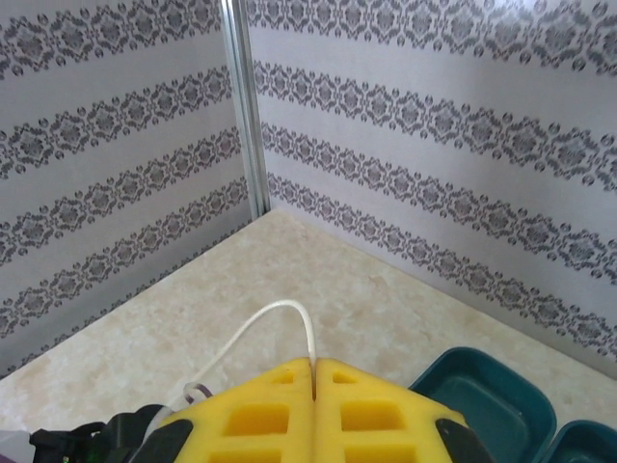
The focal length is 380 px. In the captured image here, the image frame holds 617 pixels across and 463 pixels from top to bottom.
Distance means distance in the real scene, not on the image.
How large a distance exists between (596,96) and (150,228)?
2.594 feet

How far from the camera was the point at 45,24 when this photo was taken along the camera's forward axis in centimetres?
54.4

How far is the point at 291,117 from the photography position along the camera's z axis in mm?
809

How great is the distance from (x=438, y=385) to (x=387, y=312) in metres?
0.171

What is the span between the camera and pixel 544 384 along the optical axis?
0.598 meters

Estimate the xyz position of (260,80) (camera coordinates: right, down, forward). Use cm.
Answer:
(-10.4, -33.4, 81.6)

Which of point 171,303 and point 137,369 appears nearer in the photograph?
point 137,369

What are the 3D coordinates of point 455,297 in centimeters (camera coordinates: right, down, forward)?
(28.9, 12.2, 74.4)

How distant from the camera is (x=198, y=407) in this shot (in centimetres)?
6.8

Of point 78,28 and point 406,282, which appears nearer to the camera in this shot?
point 78,28

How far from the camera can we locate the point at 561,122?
484 millimetres

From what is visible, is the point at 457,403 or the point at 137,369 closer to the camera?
the point at 457,403

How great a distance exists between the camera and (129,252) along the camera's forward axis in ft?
2.626

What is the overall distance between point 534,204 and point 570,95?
156 millimetres

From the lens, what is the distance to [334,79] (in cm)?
68.9

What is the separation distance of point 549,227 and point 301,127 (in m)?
0.497

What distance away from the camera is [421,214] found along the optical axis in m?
0.706
